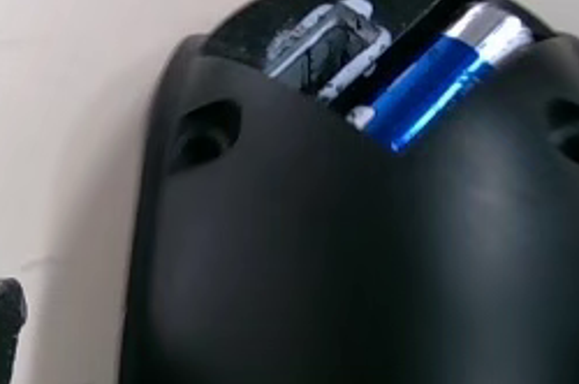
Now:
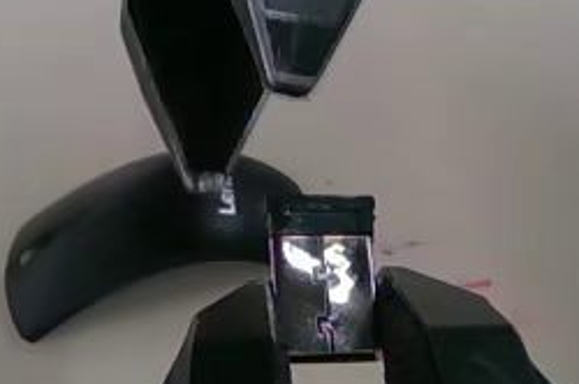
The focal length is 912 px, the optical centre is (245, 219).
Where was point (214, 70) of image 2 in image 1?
out of view
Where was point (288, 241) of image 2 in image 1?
moved
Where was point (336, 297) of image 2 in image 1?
moved
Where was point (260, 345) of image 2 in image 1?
on the gripper
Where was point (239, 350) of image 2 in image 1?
on the gripper
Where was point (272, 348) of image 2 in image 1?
on the gripper
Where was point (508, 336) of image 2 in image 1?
on the gripper
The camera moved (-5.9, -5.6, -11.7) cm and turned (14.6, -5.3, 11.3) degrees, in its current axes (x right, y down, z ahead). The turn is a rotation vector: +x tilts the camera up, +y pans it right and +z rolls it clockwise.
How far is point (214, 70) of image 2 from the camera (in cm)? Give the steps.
Match in image 1: out of view, so can't triangulate
Depth ≈ 16.3 cm
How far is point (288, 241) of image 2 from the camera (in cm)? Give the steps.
Match in image 1: it moved, so can't triangulate
Depth ≈ 10.1 cm
